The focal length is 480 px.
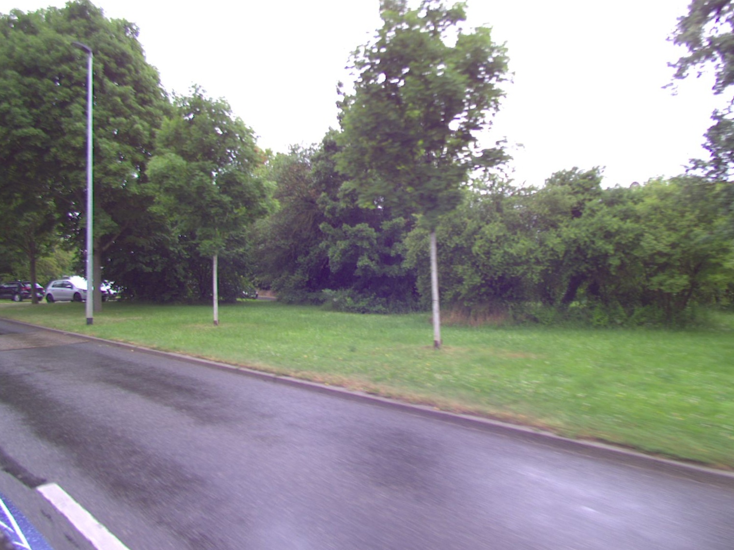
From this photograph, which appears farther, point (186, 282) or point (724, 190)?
point (186, 282)

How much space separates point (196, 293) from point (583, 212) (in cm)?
2381

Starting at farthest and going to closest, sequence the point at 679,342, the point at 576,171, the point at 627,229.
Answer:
the point at 576,171
the point at 627,229
the point at 679,342

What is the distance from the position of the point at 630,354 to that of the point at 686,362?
826mm

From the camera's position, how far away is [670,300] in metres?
15.1

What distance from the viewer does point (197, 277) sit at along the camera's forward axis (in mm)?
32047

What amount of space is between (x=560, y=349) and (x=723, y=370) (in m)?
2.53

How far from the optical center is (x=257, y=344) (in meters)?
10.3

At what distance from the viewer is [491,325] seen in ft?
52.0

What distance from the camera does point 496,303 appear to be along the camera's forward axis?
1666 cm

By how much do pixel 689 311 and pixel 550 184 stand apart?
6248mm

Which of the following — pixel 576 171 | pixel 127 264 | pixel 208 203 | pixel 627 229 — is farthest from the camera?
pixel 127 264

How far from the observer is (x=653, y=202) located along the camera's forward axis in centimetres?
1420

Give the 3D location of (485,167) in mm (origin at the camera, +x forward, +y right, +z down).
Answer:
(8556, 2128, -1867)

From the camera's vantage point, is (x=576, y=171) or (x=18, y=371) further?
(x=576, y=171)

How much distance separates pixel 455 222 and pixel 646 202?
20.5 ft

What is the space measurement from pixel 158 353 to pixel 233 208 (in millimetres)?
5292

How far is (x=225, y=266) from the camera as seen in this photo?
3040cm

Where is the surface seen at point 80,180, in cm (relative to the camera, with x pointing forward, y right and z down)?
(1756, -1008, -325)

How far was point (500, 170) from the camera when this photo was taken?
814 cm

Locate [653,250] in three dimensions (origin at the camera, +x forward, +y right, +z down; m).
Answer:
(14.11, 8.61, -0.72)

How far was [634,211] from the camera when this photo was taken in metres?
15.4

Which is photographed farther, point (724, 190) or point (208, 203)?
point (208, 203)
